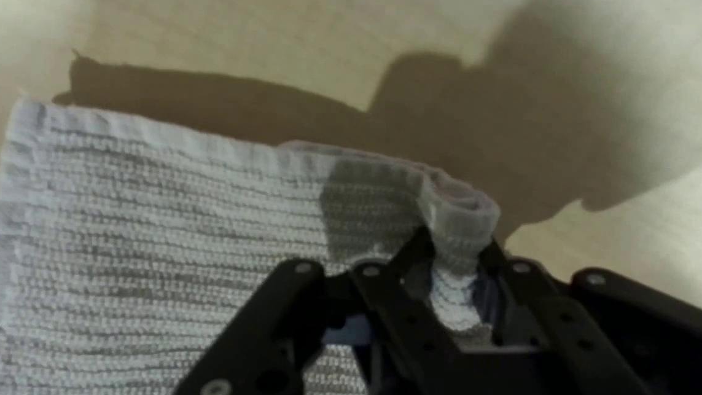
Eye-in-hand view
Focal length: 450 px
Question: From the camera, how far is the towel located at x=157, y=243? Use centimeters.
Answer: 16.5 centimetres

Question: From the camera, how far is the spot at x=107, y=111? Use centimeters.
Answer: 15.3 centimetres

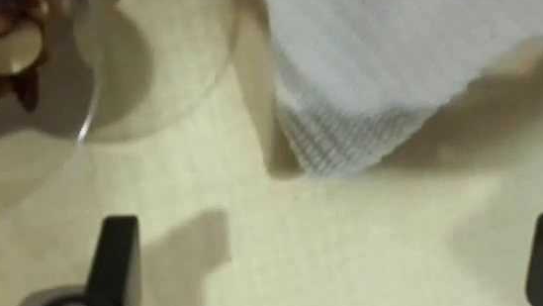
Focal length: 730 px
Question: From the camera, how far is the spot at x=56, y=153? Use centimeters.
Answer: 23.8 centimetres

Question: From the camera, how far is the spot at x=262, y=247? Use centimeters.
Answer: 27.1 centimetres

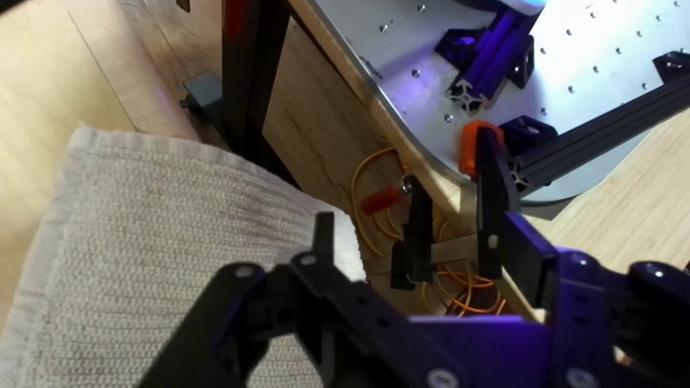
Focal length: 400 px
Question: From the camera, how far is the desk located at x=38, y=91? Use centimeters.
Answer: 18.8 centimetres

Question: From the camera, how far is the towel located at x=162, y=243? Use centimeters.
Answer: 18.7 centimetres

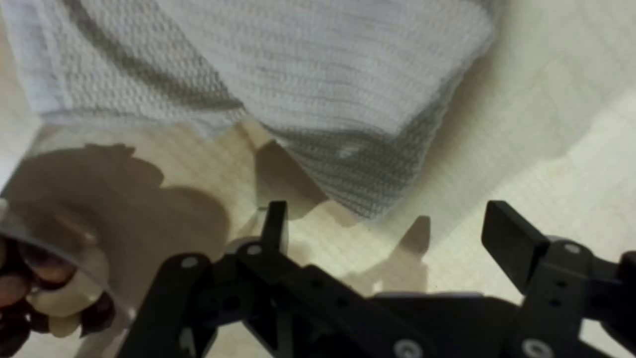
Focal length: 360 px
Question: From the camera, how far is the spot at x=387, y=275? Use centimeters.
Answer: 20.4 centimetres

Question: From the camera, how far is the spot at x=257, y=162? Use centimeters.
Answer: 16.5 centimetres

